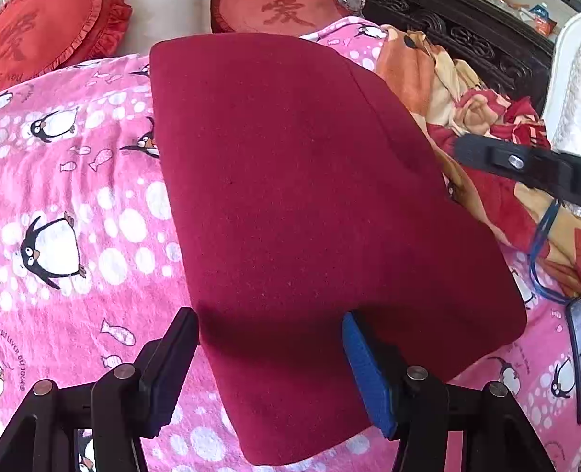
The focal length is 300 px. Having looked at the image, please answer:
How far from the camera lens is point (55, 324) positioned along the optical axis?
13.7 cm

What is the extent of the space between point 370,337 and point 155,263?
12.8 centimetres

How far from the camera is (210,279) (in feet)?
0.411

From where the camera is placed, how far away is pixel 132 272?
158mm

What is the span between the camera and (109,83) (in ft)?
0.743

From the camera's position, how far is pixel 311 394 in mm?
117

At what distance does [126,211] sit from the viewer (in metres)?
0.162

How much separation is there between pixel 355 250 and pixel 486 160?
0.088 meters

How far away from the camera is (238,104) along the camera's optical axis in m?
0.145

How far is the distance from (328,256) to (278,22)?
2.273ft

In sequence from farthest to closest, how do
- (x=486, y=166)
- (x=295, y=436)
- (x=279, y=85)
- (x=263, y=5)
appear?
(x=263, y=5) > (x=279, y=85) > (x=486, y=166) > (x=295, y=436)

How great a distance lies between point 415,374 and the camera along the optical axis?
2.87 inches

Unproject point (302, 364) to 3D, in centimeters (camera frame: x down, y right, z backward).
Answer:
(5.6, 0.6, -12.0)

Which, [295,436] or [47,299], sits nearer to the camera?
[295,436]

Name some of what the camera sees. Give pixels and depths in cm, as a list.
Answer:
- pink bedspread [34,228]: 14.4 cm
- maroon cloth [312,219]: 13.5 cm
- pink penguin blanket [49,200]: 15.2 cm

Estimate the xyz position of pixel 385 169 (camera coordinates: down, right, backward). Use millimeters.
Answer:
(-36, 52, -152)

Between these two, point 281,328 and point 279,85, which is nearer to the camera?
point 281,328
